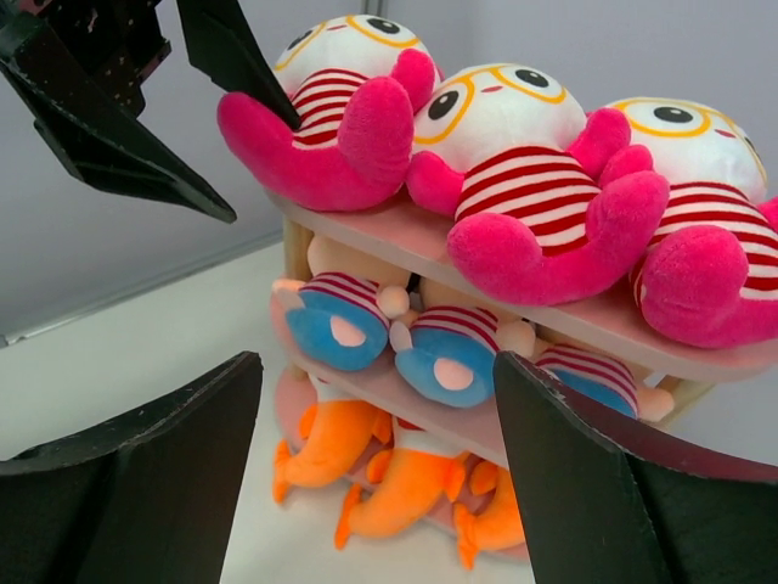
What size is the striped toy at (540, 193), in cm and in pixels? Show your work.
Actual size ≈ 15.6 cm
Opposite edges: (462, 71), (603, 290)
Size in pixels = √((603 - 462)² + (290 - 71)²) = 260 px
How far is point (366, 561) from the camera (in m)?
0.493
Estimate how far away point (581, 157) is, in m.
0.269
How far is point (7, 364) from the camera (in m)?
0.596
